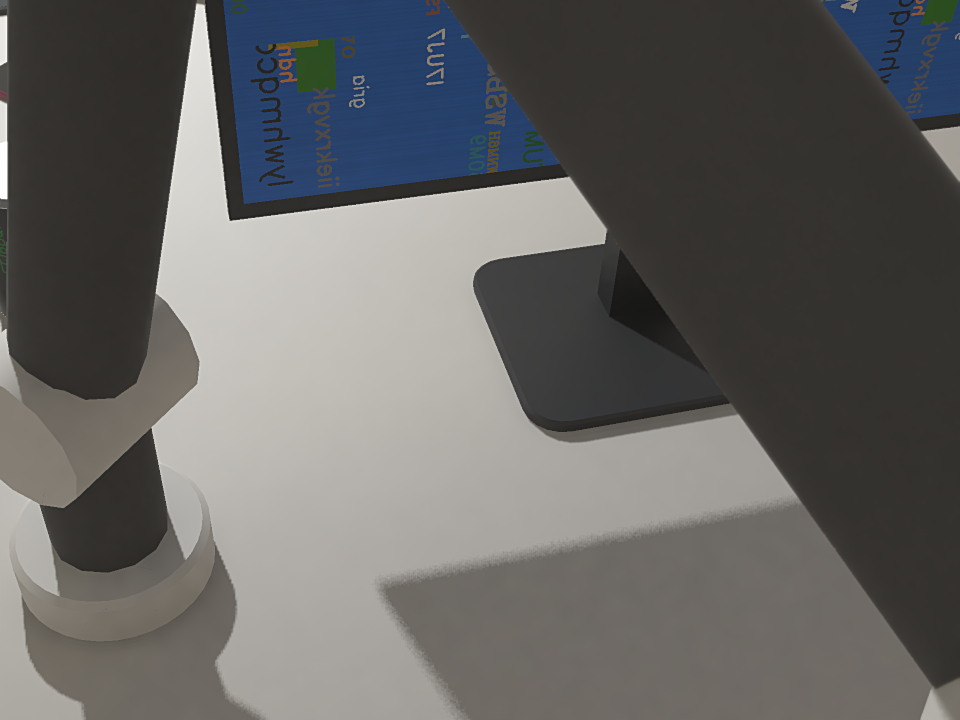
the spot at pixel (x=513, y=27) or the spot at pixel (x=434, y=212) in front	The spot at pixel (x=513, y=27)
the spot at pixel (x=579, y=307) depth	0.90m
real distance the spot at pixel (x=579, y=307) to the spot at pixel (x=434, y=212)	0.16m
